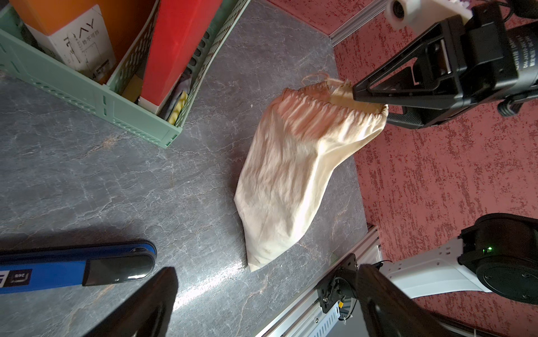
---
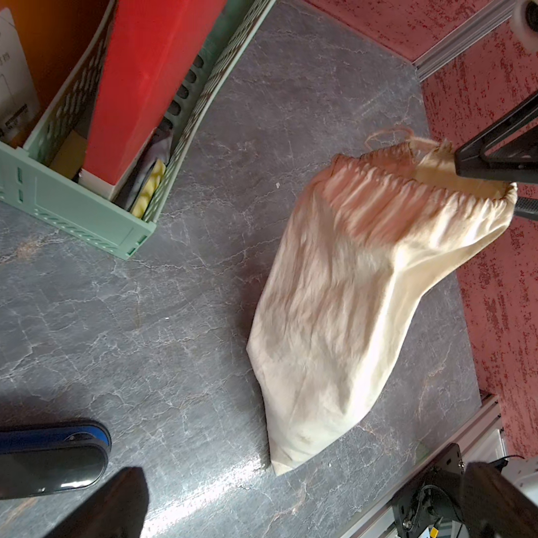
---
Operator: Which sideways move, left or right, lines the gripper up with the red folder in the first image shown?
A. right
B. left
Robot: B.
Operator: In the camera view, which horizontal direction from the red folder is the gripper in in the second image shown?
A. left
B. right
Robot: B.
